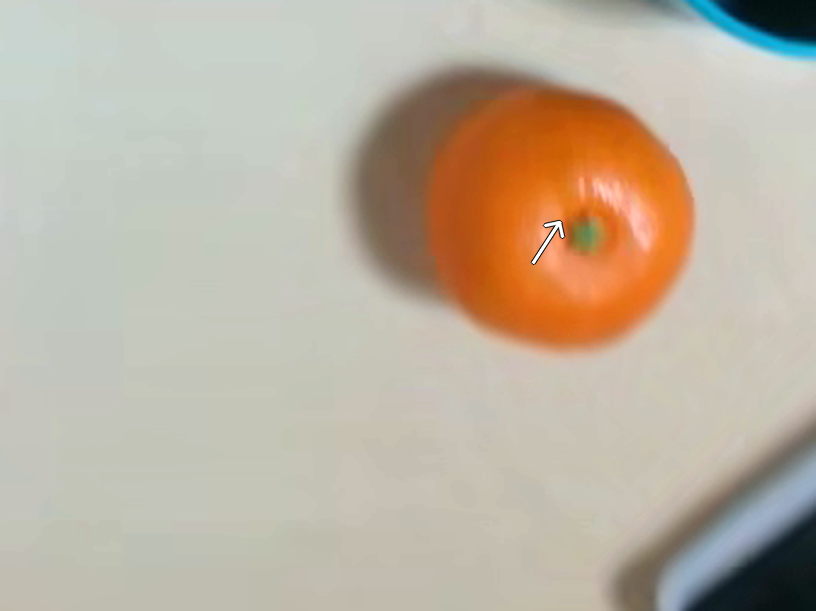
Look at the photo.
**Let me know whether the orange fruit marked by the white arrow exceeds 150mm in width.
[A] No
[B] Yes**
A

